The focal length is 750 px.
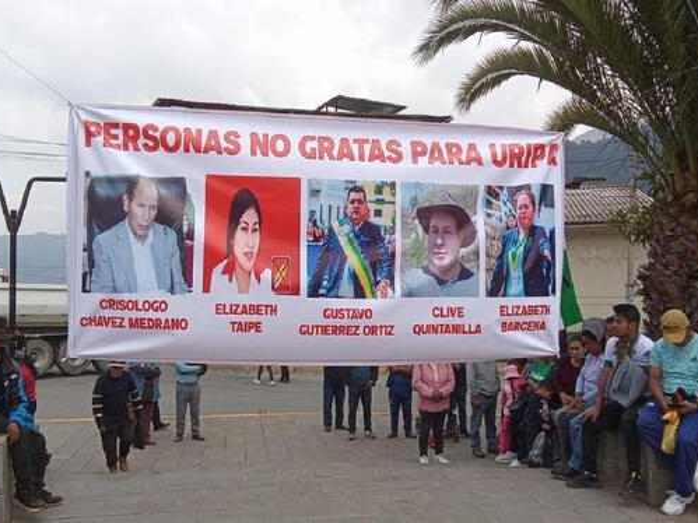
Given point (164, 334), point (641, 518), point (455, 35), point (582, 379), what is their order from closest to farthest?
point (164, 334), point (641, 518), point (582, 379), point (455, 35)

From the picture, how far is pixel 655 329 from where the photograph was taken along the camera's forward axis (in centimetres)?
814

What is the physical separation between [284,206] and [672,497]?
4.01 m

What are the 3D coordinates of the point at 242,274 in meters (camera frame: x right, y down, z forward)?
(-0.67, 0.08, 4.66)

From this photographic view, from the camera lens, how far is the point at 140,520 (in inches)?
231

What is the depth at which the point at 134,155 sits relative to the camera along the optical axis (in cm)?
456

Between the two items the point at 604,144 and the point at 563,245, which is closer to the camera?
the point at 563,245

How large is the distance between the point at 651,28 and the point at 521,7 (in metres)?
1.46

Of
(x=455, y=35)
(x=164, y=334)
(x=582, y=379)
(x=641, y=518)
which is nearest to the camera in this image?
(x=164, y=334)

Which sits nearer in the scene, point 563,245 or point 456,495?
point 563,245

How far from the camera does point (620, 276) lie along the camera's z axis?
22.7m

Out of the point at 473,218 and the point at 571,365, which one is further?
the point at 571,365

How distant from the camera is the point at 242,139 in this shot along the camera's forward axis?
15.4 feet

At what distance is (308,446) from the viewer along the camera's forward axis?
31.5ft

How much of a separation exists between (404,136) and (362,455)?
508 centimetres

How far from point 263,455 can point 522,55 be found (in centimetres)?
584

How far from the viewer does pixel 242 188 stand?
4.71 meters

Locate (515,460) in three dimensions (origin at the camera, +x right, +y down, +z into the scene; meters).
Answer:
(1.85, 2.22, 8.33)

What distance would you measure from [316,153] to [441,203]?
0.91 metres

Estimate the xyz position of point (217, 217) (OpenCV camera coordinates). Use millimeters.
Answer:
(-821, -275, 4649)

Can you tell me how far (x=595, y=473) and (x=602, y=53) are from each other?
4.34 m

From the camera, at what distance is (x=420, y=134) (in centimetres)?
500

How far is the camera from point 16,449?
20.4 ft
